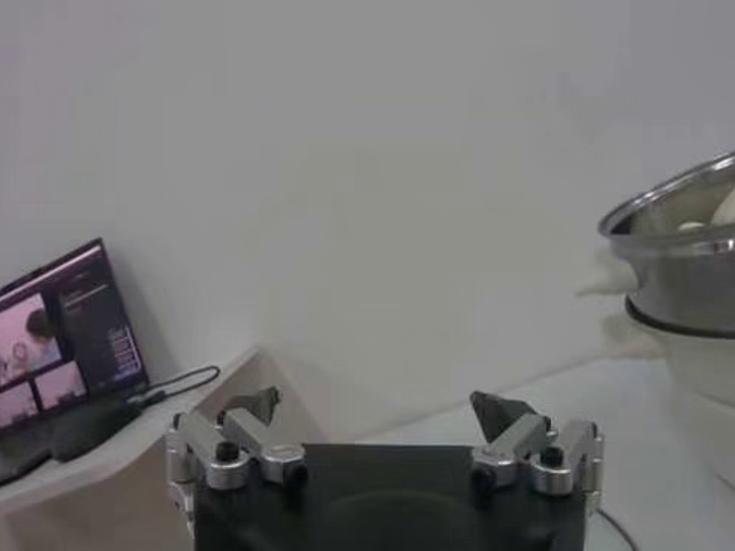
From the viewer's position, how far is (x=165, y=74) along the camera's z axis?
735mm

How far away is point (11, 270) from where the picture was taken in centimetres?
84.2

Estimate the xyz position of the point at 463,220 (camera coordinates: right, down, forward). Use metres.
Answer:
(0.133, -0.076, 0.692)

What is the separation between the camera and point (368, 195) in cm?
71.0

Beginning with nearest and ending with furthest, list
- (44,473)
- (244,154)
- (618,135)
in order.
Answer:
1. (44,473)
2. (618,135)
3. (244,154)

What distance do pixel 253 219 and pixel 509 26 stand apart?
442 millimetres

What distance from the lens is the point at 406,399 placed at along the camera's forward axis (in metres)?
0.752

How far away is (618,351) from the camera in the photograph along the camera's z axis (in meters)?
0.409

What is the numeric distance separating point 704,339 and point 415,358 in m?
0.450

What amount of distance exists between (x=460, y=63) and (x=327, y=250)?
0.316 metres

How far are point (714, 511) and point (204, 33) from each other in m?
0.809

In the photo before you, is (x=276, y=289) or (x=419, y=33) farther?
(x=276, y=289)

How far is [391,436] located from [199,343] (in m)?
0.342

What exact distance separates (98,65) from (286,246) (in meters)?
0.409

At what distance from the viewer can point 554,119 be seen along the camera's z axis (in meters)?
0.647

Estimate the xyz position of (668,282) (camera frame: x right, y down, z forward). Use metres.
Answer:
(0.204, 0.005, 0.337)

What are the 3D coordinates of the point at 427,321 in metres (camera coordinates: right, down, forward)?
(0.087, 0.067, 0.726)

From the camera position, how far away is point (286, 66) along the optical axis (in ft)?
2.295

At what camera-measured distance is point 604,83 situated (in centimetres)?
62.7

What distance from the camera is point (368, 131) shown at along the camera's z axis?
0.695 metres

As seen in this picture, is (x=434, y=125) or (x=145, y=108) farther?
(x=145, y=108)

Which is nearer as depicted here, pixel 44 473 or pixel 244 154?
pixel 44 473

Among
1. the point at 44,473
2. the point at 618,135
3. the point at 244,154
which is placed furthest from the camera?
the point at 244,154
